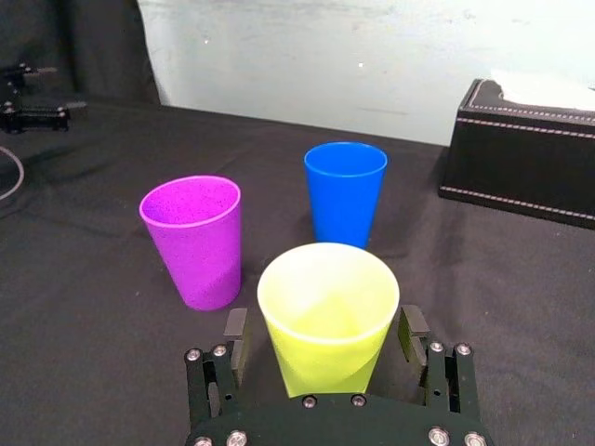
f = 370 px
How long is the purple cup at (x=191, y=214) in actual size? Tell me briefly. Probably 93 millimeters.
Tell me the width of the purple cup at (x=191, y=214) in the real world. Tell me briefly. Just about 53 millimeters.
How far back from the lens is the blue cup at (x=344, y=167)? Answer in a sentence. It's 316 millimeters away.
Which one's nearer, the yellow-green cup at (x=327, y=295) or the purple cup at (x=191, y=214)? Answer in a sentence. That would be the yellow-green cup.
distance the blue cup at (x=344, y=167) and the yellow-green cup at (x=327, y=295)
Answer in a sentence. It comes to 154 millimeters.
